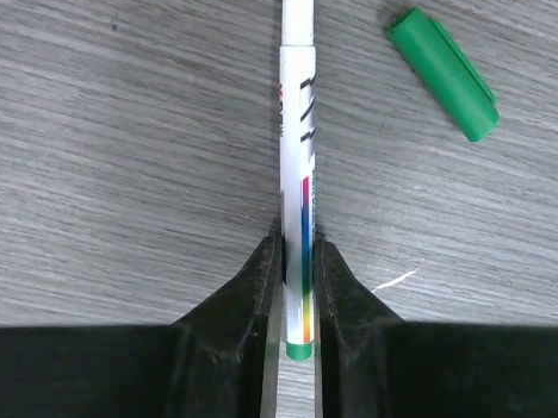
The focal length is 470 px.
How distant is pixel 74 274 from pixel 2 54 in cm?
6.7

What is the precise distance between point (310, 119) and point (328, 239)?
0.041 metres

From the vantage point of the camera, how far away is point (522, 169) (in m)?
0.149

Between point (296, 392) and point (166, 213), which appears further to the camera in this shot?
point (296, 392)

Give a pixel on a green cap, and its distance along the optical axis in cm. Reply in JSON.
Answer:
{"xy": [444, 73], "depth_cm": 12.9}

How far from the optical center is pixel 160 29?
128mm

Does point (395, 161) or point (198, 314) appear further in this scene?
point (395, 161)

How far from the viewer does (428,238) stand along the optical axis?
155mm

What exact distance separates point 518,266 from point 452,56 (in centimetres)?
8.0

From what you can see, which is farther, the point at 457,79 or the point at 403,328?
the point at 457,79

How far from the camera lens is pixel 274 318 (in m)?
0.106

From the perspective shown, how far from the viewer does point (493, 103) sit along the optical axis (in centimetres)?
13.5

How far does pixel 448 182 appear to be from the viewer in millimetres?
149

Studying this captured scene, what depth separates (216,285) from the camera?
0.509 ft

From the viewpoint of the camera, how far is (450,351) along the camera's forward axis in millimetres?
34

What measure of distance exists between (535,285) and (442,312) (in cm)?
3.5

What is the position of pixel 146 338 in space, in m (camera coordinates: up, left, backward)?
(-0.010, 0.010, -0.035)

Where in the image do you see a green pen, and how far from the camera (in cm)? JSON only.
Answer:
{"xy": [298, 123], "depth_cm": 13.2}

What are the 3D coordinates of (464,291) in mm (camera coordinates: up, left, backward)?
(-29, -66, -163)
